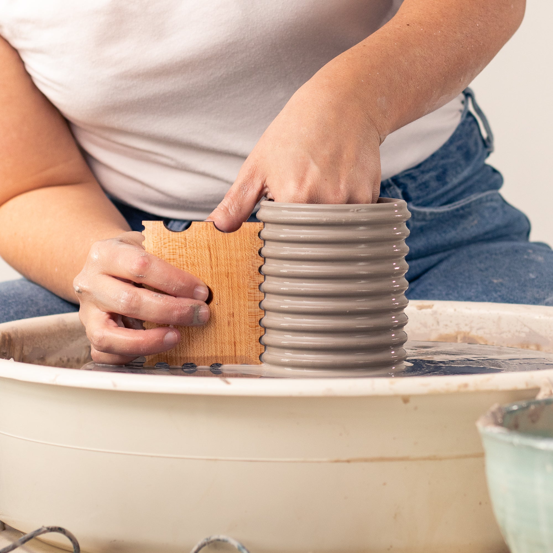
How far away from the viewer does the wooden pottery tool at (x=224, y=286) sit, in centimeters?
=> 62.0 centimeters
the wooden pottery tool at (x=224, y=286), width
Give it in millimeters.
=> 90 millimeters
